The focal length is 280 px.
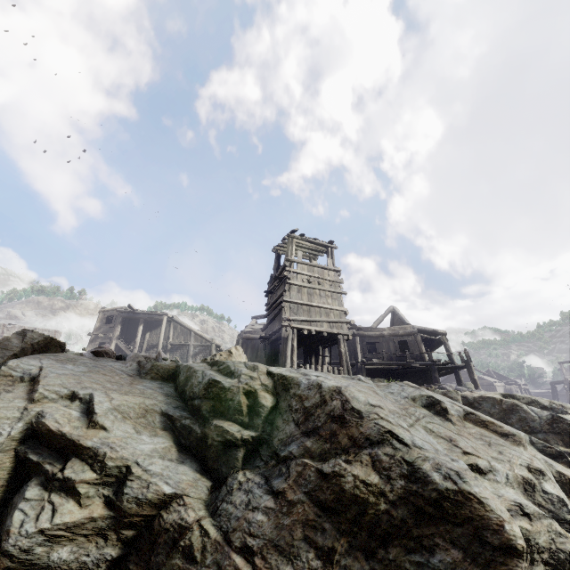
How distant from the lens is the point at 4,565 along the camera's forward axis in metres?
3.11

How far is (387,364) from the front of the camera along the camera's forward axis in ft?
63.4

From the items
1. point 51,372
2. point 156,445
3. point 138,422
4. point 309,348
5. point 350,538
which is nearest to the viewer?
point 350,538

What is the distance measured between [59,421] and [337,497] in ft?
13.2

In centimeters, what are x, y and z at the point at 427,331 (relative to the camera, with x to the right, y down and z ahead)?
(1114, 364, 2220)

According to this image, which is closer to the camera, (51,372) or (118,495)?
(118,495)

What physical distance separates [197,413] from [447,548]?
3.92 meters

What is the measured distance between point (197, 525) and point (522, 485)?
213 inches

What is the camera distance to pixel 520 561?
2916 mm

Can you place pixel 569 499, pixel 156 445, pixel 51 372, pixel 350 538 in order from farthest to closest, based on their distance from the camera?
1. pixel 569 499
2. pixel 51 372
3. pixel 156 445
4. pixel 350 538

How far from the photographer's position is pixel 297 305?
14.6 metres

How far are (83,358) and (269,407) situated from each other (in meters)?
4.15

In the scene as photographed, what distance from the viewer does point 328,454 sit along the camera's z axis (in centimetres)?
396

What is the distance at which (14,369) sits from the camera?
499cm

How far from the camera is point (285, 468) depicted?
401cm

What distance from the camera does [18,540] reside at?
10.5 ft

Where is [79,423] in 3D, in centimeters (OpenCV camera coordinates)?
(-303, 204, 421)

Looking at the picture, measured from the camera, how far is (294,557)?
319 cm

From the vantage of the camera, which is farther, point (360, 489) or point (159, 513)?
point (159, 513)

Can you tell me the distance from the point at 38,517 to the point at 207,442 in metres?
2.06

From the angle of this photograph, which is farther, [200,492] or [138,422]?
[138,422]

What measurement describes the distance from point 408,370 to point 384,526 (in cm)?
1845

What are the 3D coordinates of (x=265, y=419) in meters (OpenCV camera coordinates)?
(-0.32, 2.23, 4.70)
